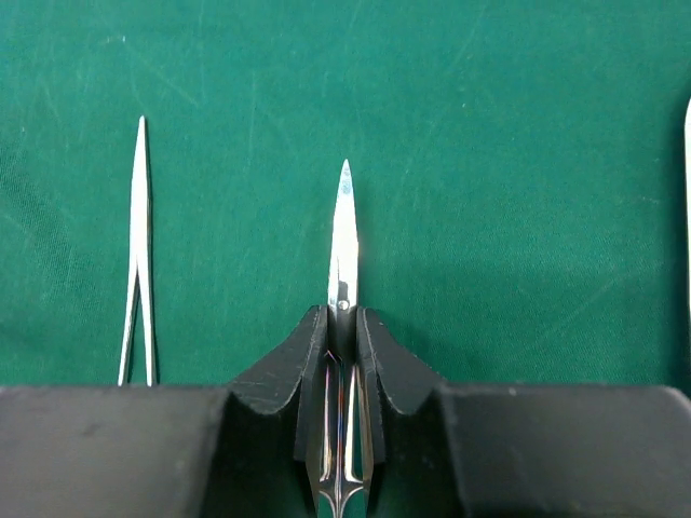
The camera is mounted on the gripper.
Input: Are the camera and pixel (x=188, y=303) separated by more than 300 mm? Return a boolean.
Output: False
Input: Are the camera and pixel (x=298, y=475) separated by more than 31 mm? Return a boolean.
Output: True
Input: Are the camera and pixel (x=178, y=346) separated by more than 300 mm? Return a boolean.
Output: False
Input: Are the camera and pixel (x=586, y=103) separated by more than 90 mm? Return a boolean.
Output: True
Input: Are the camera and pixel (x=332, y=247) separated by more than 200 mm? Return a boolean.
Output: False
